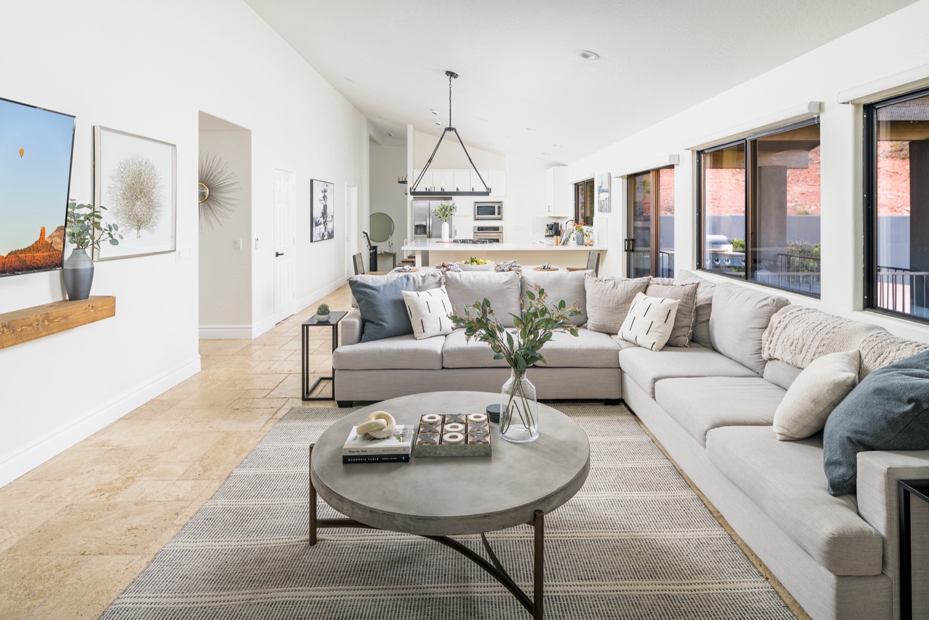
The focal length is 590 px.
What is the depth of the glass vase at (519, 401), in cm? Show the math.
Endpoints: (513, 368), (513, 442)
Actual size ≈ 28.6 cm
Size in the image = 442 − 368 = 74 px
Distance = focal length × actual size ÷ size in the image = 590 × 28.6 ÷ 74 = 228.0 cm
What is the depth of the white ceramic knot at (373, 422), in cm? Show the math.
Endpoints: (357, 426), (395, 426)
Actual size ≈ 13.5 cm
Size in the image = 395 − 357 = 38 px
Distance = focal length × actual size ÷ size in the image = 590 × 13.5 ÷ 38 = 209.6 cm
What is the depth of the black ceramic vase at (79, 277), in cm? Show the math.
Endpoints: (77, 247), (77, 300)
Actual size ≈ 29.4 cm
Size in the image = 300 − 247 = 53 px
Distance = focal length × actual size ÷ size in the image = 590 × 29.4 ÷ 53 = 327.3 cm
